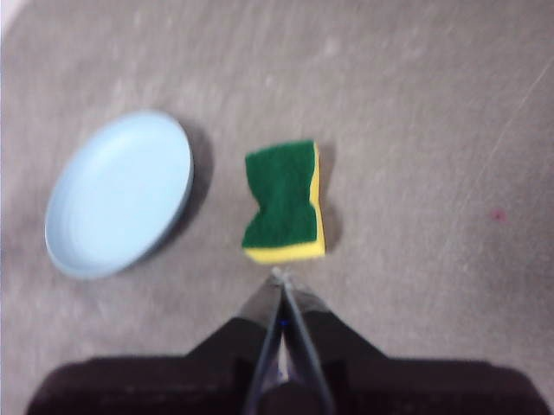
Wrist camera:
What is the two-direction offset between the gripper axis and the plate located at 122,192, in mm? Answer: Shift 184 mm left and 75 mm down.
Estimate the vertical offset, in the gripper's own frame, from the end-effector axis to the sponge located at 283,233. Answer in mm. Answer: Move the gripper 60 mm down.
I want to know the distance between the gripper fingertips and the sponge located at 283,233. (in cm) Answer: Approximately 17.6 cm.
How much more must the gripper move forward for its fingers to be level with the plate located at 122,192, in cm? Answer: It's 30.9 cm.
